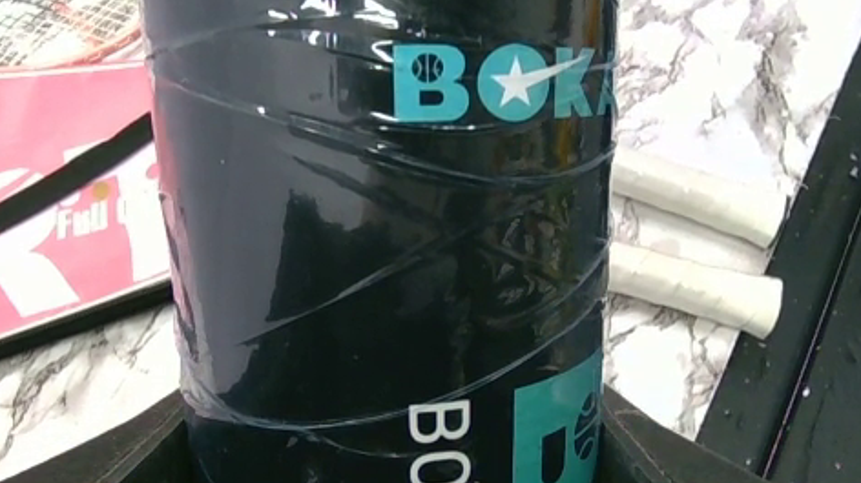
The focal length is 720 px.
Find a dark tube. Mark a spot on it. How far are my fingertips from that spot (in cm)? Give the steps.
Where the fingertips would meet: at (402, 386), depth ≈ 14.9 cm
Dark tube: at (382, 24), depth ≈ 7.1 cm
Forward = object depth - fingertip depth = 7.1 - 14.9 = -7.8 cm
Right of the fingertips ≈ 0.1 cm
Down from the fingertips ≈ -4.6 cm
Straight-line distance = sqrt(forward^2 + right^2 + down^2) = sqrt((-7.8)^2 + 0.1^2 + (-4.6)^2) = 9.1 cm
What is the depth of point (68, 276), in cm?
38.4
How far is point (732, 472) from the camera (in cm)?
9.2
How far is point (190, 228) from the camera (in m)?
0.086
